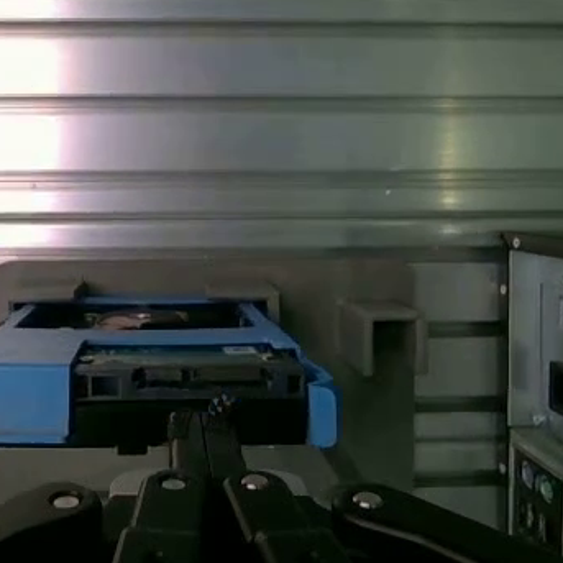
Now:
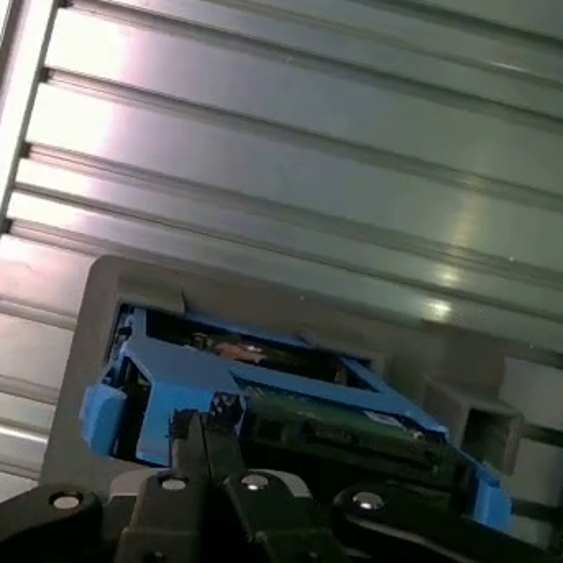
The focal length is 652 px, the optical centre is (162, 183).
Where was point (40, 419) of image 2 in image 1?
out of view
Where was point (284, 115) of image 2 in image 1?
[143, 86]
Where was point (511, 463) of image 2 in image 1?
[423, 363]
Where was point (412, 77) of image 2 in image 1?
[258, 19]
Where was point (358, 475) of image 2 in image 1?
[198, 407]
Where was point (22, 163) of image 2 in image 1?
out of view
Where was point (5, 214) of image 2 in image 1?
out of view
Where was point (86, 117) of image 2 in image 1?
out of view
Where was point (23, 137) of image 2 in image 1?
out of view
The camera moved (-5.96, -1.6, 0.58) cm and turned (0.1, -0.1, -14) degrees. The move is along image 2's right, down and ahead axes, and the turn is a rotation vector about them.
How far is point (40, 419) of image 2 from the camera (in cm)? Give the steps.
Match in image 1: out of view, so can't triangulate
Depth by eye: about 33.0 cm
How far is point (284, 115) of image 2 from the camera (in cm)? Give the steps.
Match in image 1: (143, 86)
Lens distortion: small
Without the rotation = (143, 86) rotated by (-0.1, 0.1, 14) degrees = (168, 86)
Disparity in x = 168 - 284 = -116 px
Pixels from centre = 168 - 162 = 6 px
Depth = (focal length * move right - pixels from centre * move ahead) / disparity = (652 * (-5.96) - 6 * 0.58) / (-116) = (-3885.92 - 3.48) / (-116) = -3889.4 / (-116) = 33.5 cm
